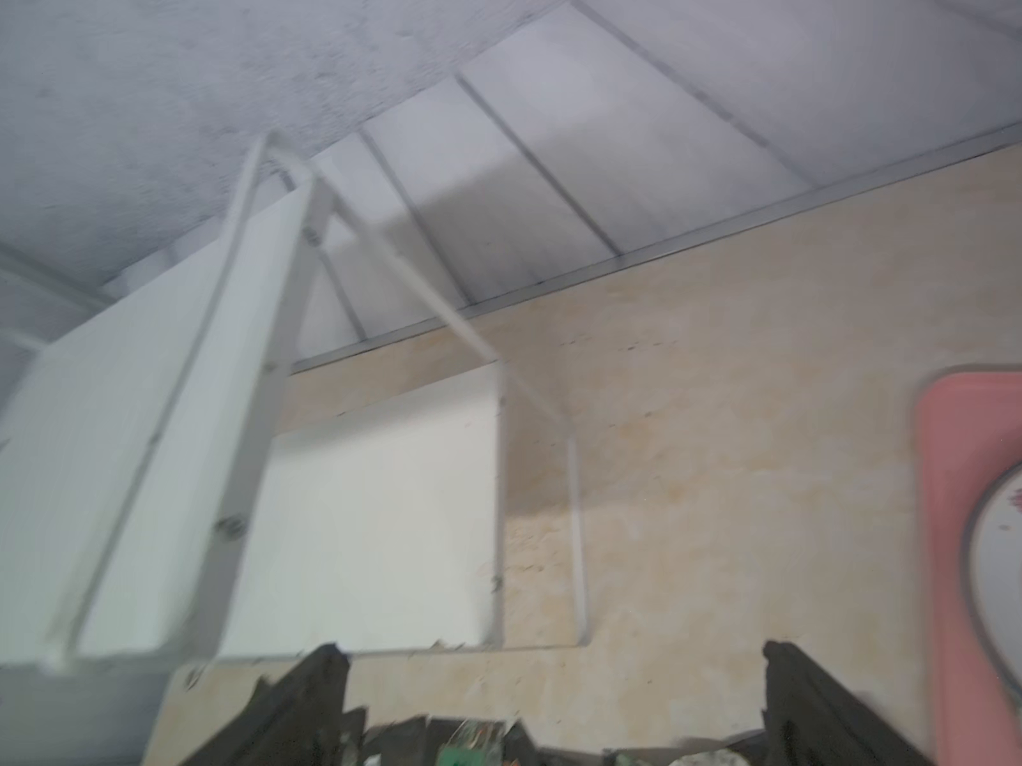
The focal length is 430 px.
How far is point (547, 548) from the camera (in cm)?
44.3
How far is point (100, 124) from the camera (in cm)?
43.6
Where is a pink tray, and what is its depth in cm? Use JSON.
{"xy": [948, 464], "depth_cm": 32.4}
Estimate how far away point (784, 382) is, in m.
0.401
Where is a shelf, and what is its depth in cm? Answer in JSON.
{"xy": [379, 504], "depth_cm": 34.4}
